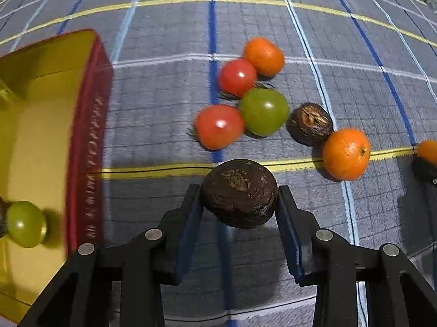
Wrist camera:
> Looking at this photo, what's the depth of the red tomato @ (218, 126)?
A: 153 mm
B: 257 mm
A: 153 mm
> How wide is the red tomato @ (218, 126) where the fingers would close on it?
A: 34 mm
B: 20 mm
A: 34 mm
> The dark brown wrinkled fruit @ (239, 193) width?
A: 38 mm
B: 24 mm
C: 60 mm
A: 38 mm
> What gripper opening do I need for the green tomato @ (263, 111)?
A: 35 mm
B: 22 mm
A: 35 mm
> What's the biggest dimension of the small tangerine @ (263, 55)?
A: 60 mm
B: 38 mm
B: 38 mm
